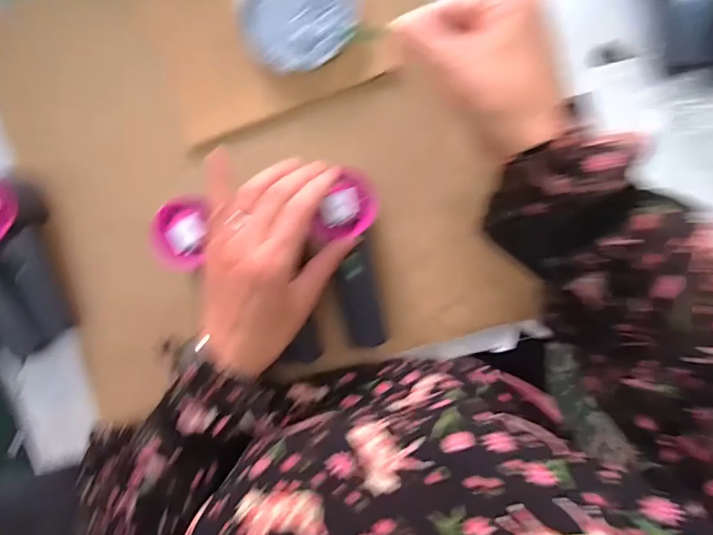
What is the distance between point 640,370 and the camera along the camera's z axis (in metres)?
0.310

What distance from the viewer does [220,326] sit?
0.318 meters

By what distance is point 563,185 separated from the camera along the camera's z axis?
0.291m

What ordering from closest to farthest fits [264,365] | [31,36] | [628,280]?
[628,280]
[264,365]
[31,36]

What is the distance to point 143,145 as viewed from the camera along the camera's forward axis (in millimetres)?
415

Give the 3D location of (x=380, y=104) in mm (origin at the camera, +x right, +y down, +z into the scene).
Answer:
(21, -146, 410)

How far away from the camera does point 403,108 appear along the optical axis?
1.340 ft

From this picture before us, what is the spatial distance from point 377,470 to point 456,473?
0.134 feet

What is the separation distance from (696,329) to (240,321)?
280 millimetres

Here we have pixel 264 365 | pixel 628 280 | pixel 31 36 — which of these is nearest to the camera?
pixel 628 280

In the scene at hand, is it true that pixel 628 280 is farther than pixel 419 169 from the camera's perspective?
No

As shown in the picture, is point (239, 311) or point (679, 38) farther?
point (679, 38)

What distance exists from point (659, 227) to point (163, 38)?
42.8cm

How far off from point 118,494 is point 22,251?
0.757 feet

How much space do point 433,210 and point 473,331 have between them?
11.9cm

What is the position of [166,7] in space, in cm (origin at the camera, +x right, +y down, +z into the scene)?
(-17.8, -24.3, 40.6)

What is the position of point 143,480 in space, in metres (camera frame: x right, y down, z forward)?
(-0.160, 0.160, 0.324)

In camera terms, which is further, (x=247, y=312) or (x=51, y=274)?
(x=51, y=274)

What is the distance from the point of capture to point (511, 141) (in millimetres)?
298

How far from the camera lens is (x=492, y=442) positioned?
244 millimetres

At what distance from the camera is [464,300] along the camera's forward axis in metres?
0.419

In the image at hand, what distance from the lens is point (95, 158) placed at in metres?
0.402

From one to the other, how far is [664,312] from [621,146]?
102mm
